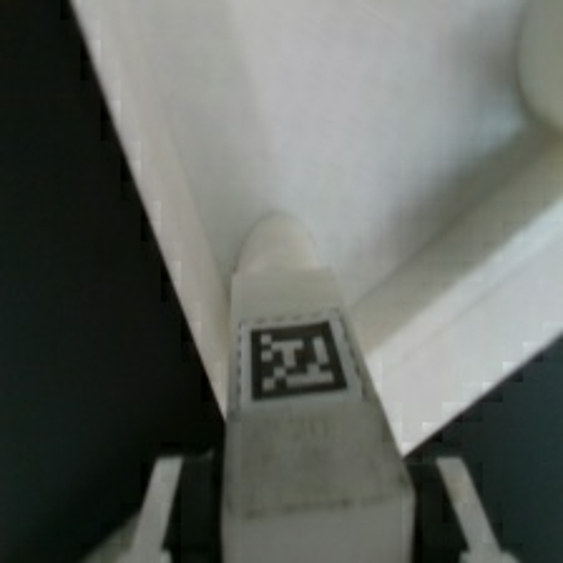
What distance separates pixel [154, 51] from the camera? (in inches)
5.5 inches

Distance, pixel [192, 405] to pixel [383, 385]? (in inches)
3.1 inches

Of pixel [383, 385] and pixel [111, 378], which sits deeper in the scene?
pixel [111, 378]

